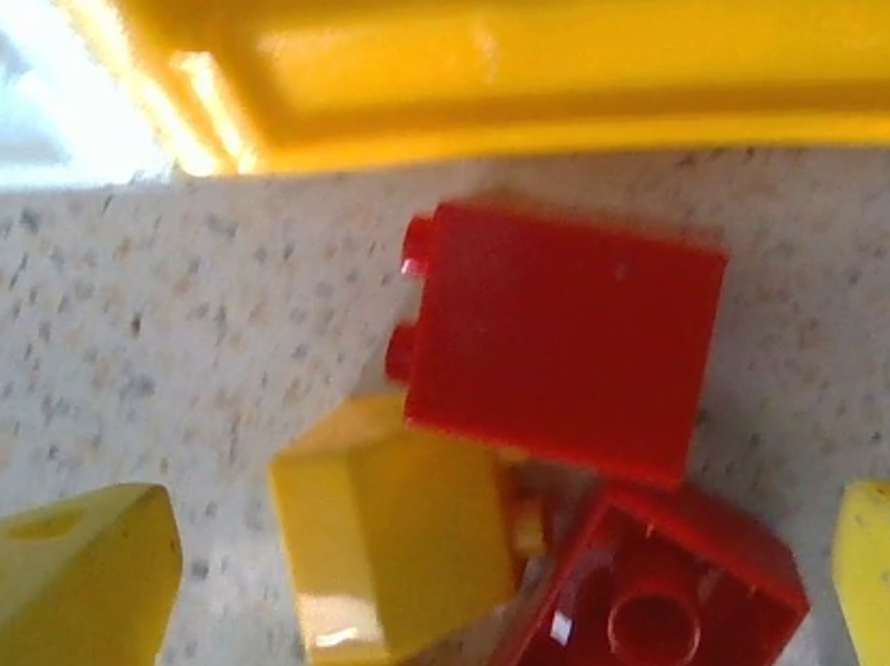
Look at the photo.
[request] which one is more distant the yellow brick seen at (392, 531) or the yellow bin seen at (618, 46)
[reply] The yellow brick.
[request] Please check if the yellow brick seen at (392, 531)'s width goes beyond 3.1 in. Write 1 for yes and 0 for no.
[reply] 0
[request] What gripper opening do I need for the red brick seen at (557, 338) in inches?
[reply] Around 1.5 in across.
